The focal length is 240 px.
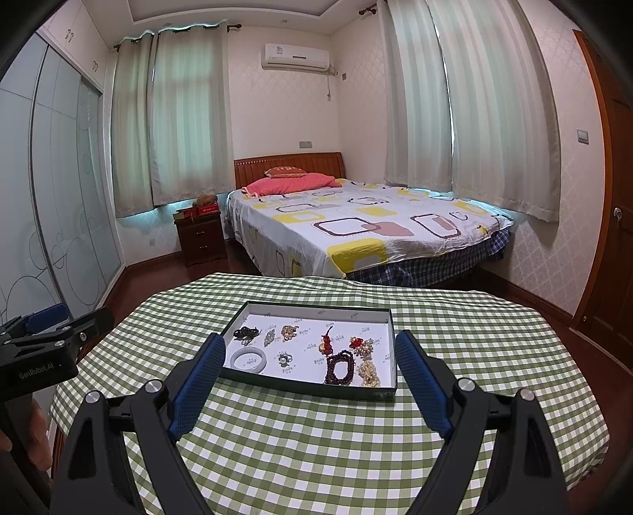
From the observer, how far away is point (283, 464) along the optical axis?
0.236 meters

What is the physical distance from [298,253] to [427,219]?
67.1cm

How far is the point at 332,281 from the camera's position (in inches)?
27.22

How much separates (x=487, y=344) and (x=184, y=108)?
282.0 centimetres

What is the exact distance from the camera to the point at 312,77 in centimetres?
228.7

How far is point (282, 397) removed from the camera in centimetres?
34.3

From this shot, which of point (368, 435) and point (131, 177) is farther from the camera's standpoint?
point (131, 177)

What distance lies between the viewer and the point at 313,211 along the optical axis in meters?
1.221

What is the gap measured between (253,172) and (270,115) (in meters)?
0.734

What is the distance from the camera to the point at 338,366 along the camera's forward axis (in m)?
0.394

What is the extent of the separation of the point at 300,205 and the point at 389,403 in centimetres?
131.9

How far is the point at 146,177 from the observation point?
1.875 m

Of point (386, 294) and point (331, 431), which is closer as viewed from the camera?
point (331, 431)

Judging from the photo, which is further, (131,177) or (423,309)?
(131,177)

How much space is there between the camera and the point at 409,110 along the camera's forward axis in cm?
155.9

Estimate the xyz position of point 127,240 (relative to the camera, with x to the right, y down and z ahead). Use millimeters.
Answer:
(-1966, -346, 2085)

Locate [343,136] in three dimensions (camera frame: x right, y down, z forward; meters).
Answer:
(0.445, -1.691, 2.670)

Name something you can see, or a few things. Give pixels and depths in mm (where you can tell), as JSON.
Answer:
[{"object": "bed", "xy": [356, 230], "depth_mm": 890}, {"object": "red knot charm", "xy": [326, 342], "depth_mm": 450}, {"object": "frosted glass wardrobe", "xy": [48, 206]}, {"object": "pale bangle", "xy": [248, 361]}, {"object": "wooden nightstand", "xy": [200, 236], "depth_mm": 2123}, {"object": "pearl strand", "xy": [369, 372]}]
